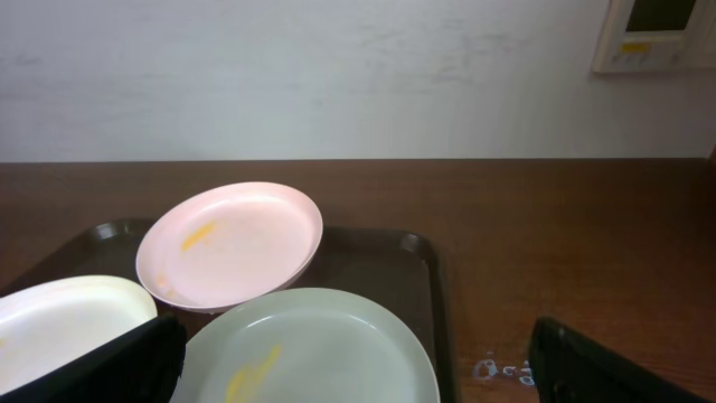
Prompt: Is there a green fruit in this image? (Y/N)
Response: N

